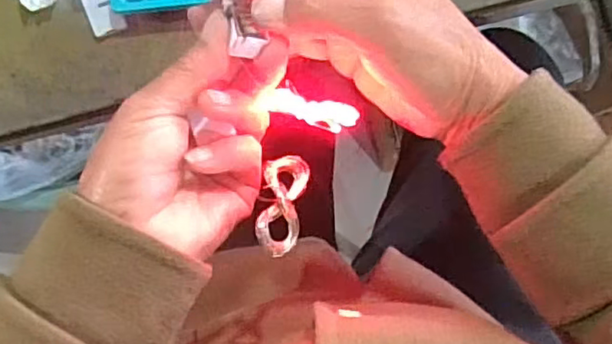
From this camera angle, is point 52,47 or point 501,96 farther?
point 52,47

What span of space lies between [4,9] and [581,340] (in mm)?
359

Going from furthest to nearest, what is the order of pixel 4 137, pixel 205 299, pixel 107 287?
pixel 205 299, pixel 4 137, pixel 107 287

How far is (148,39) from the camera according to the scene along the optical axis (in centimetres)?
35.0

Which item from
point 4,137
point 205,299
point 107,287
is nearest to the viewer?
point 107,287

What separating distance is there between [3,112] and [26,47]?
0.040 m

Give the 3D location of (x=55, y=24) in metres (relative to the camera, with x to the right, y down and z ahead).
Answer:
(-0.147, -0.086, 0.347)

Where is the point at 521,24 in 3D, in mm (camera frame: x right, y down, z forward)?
(282, -193, 774)

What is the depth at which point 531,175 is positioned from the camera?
265 mm

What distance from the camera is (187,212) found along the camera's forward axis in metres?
0.263

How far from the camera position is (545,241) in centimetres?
27.1

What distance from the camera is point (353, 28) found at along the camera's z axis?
0.250 m

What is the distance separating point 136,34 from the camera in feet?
1.148

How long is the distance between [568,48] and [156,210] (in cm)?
67.9

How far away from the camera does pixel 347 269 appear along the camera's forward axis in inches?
15.78

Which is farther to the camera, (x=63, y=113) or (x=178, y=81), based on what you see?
(x=63, y=113)

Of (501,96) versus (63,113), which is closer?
(501,96)

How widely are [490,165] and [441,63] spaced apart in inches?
2.20

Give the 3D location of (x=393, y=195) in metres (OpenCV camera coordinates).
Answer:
(0.073, 0.019, 0.490)

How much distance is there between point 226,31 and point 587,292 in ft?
0.658

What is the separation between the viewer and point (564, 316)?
11.13 inches

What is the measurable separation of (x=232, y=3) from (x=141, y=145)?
0.079m

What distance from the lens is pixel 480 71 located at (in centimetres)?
25.8
